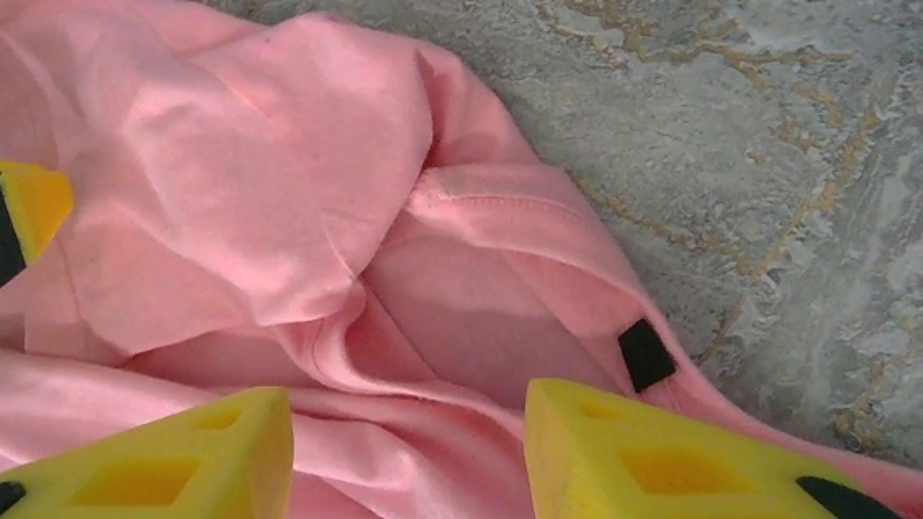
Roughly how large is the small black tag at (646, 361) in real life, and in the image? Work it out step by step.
Physical span ≈ 1.6 cm
Edges: (628, 330), (658, 382)
Span in the image = √((658 - 628)² + (382 - 330)²) = 60 px
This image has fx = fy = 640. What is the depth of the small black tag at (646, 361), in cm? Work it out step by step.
Depth = focal length · physical span / span in the image = 640 · 1.6 / 60 = 17.1 cm
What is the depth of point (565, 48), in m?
0.204
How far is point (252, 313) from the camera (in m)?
0.213
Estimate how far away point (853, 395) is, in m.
0.168
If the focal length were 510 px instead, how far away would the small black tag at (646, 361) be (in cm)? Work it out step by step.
Depth = focal length · physical span / span in the image = 510 · 1.6 / 60 = 13.6 cm
